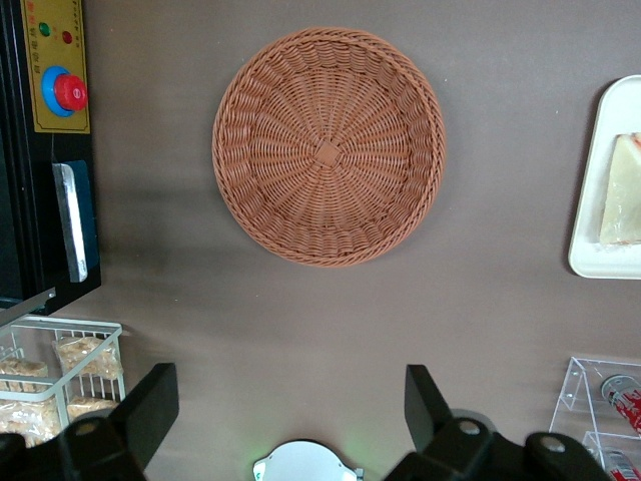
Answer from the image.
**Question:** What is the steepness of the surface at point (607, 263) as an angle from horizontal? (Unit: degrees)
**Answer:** 2°.

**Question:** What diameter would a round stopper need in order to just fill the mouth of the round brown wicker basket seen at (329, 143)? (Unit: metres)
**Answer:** 0.275 m.

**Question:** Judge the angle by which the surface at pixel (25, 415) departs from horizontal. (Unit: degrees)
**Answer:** 6°.

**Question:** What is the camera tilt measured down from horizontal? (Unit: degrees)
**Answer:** 72°.

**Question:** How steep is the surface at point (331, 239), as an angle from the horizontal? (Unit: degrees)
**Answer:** 52°.

